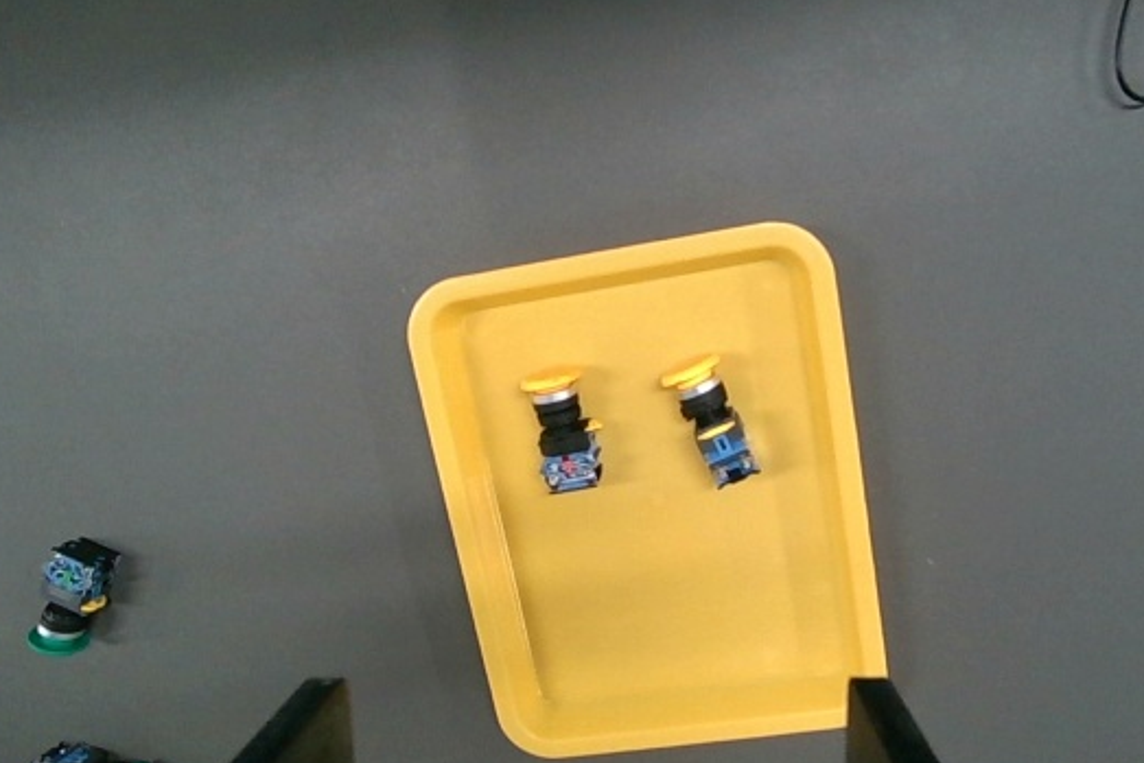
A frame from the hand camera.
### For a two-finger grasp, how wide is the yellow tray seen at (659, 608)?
roughly 0.263 m

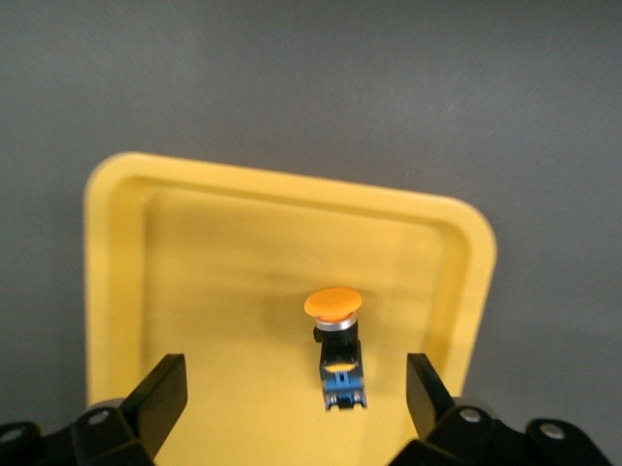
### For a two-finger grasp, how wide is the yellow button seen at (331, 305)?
roughly 0.037 m

